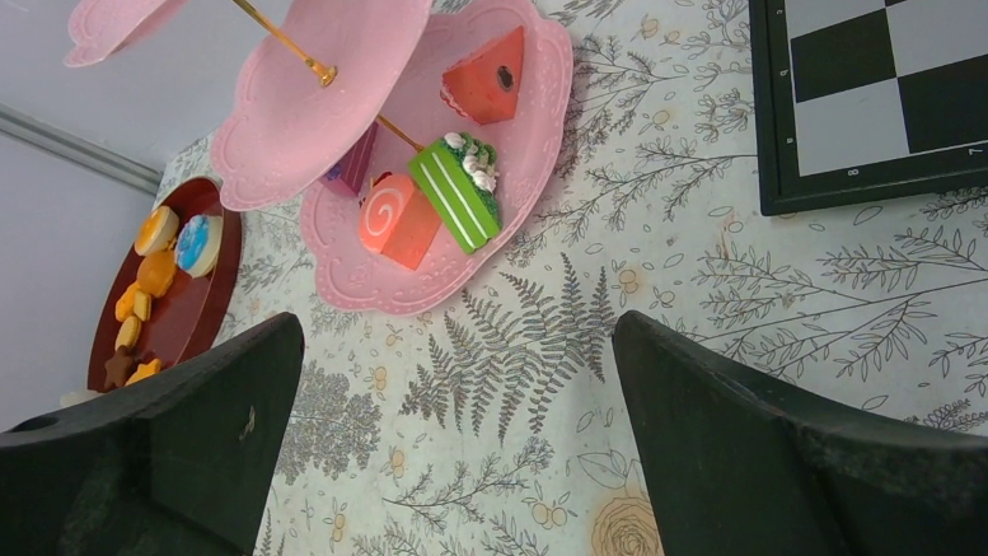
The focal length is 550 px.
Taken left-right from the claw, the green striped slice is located 13 millimetres left.
